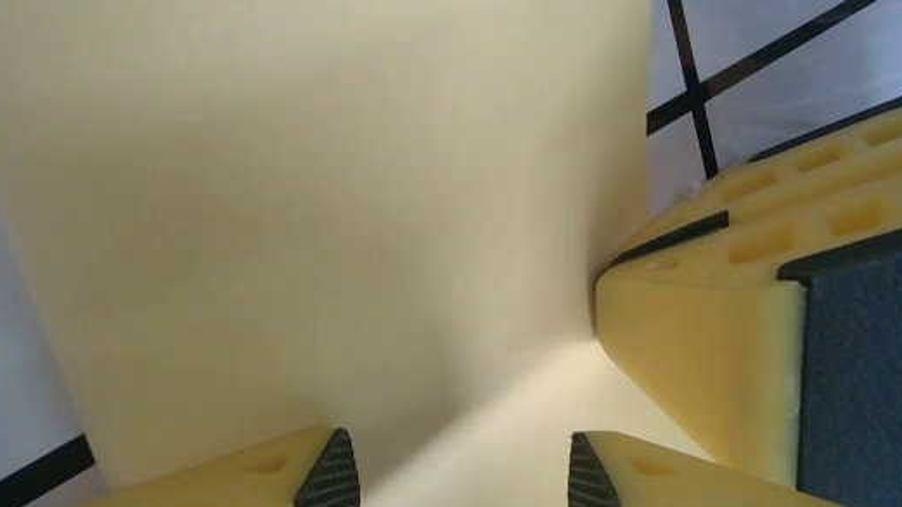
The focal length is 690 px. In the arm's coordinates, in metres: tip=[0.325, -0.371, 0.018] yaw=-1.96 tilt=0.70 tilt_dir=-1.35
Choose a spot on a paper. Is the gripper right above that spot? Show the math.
Paper: pixel (331, 104)
Spot straight below the gripper: (422, 437)
Offset right in the image ≈ -0.016 m
Offset up in the image ≈ 0.049 m
Image right, in the arm's axes = (cos(yaw), sin(yaw)) = (cos(-1.96), sin(-1.96)) = (-0.379, -0.925)
Image up, in the arm's axes = (-sin(yaw), cos(yaw)) = (0.925, -0.379)
Move = offset right * image right + offset up * image up = -0.016 * (-0.379, -0.925) + 0.049 * (0.925, -0.379) = (0.051, -0.004) m
Goal = tip + move = (0.325, -0.371) + (0.051, -0.004) = (0.376, -0.375) m
Length of the move = sqrt(0.051^2 + (-0.004)^2) = 0.051 m
Lined up (within 0.02 m)? 0.051 >= 0.02, so no
